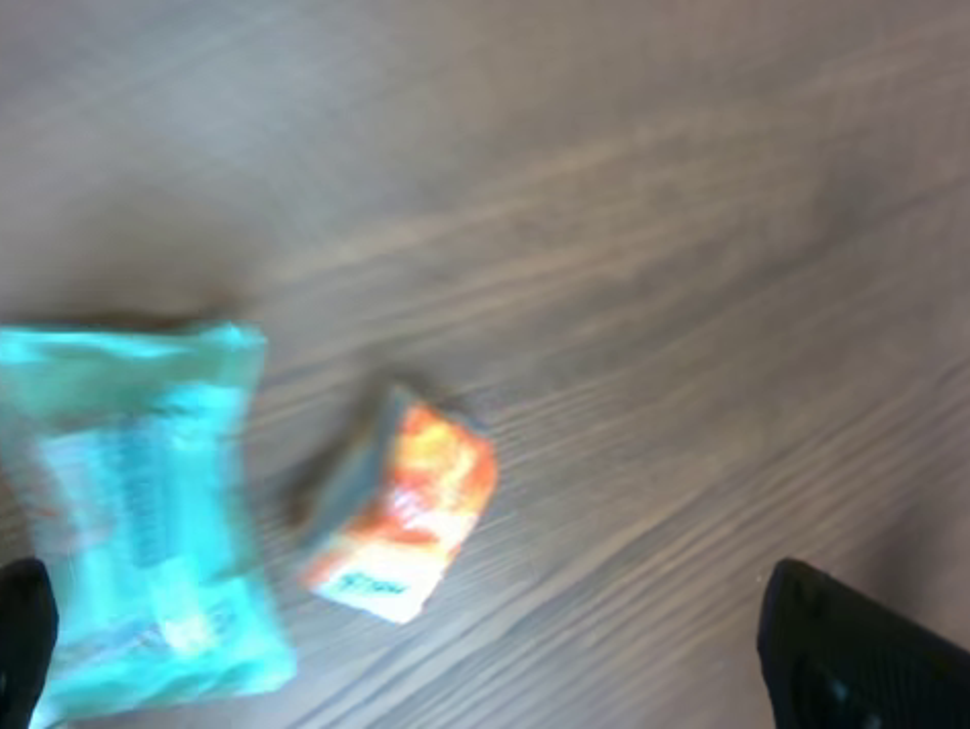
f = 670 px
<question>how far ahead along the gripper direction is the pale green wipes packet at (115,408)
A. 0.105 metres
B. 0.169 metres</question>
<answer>A</answer>
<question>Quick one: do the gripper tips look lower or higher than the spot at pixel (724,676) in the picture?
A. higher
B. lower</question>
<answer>A</answer>
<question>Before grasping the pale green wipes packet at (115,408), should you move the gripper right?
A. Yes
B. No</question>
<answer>B</answer>
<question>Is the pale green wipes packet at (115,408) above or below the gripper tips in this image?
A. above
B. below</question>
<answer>A</answer>
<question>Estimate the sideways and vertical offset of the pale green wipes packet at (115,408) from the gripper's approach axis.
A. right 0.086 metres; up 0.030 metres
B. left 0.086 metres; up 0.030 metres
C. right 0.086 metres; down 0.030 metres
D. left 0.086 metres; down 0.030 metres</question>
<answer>D</answer>
